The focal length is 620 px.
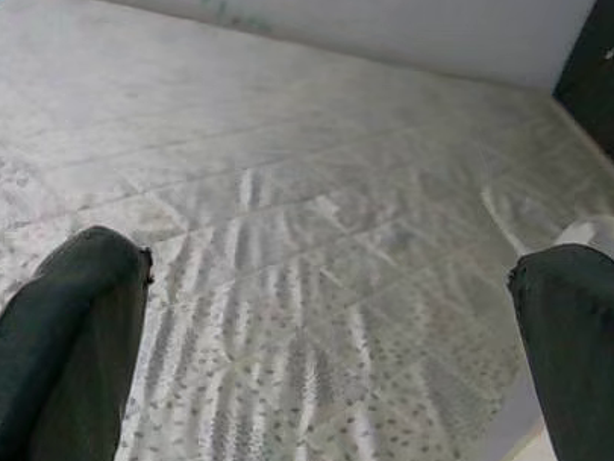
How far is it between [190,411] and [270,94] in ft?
2.363

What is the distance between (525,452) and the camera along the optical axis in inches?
18.36

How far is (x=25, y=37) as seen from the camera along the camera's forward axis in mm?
1101

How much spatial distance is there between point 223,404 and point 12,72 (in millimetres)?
715

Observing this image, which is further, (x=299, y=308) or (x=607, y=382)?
(x=299, y=308)

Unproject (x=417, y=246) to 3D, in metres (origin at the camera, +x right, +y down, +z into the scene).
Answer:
(0.148, 0.022, 0.845)

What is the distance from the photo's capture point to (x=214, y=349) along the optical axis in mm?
609

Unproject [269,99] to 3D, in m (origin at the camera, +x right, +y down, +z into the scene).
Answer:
(-0.070, -0.236, 1.122)

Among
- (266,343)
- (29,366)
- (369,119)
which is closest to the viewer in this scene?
(29,366)

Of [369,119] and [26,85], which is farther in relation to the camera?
[369,119]

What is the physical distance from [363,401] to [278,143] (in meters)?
0.502

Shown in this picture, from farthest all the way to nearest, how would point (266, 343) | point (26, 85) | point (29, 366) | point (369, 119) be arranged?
point (369, 119)
point (26, 85)
point (266, 343)
point (29, 366)

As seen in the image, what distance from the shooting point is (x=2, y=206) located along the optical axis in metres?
0.711

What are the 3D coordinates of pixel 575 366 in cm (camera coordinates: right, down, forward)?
(3.6, 1.9, 8.6)

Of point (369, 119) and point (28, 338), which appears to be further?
point (369, 119)

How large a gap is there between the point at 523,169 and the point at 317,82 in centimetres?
42.3

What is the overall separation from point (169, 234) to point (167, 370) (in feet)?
0.695

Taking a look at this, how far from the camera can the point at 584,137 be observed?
1.300 meters

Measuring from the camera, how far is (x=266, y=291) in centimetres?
69.7

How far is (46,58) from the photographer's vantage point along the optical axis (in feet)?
3.450

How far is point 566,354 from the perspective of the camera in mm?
89

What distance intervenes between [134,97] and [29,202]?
0.333m

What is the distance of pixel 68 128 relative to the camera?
2.904 feet
